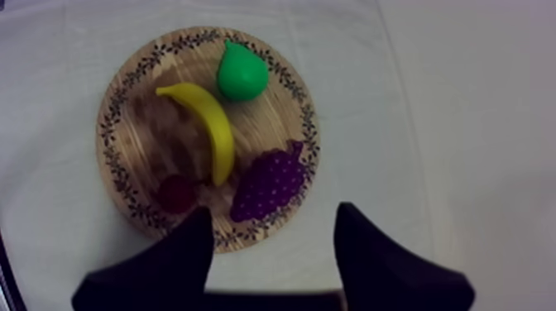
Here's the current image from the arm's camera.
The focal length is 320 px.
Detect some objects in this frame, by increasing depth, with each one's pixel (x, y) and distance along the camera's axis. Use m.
red cherry: [175, 193], 0.354 m
round wooden plate: [144, 138], 0.380 m
yellow banana: [199, 101], 0.385 m
green pear: [242, 75], 0.386 m
purple grape bunch: [275, 177], 0.396 m

